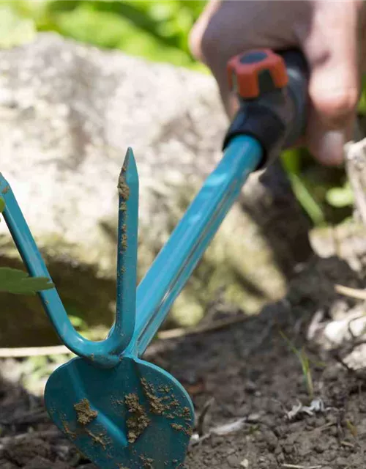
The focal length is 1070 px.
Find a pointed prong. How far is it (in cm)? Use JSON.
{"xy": [127, 249], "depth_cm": 49.1}
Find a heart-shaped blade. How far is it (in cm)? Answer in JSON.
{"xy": [122, 413], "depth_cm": 51.4}
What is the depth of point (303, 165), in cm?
98.4
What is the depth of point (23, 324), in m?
0.720
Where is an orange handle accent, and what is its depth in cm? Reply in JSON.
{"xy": [256, 73], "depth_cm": 65.7}
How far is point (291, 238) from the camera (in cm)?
81.7
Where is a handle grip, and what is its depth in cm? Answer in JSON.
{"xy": [269, 97], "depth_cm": 67.0}
